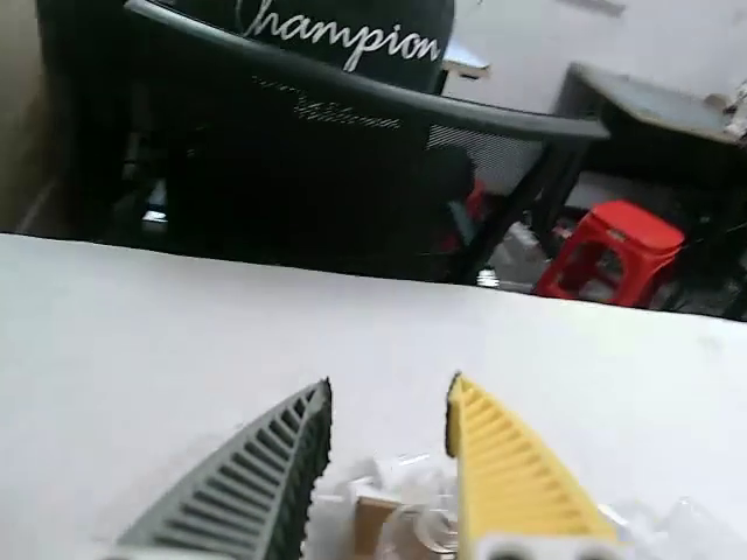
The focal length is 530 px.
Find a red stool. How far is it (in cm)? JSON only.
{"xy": [613, 245], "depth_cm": 155.6}
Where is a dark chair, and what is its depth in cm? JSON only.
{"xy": [326, 128], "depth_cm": 51.2}
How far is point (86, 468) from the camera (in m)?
0.315
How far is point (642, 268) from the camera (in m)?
1.521
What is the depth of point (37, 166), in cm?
119.6
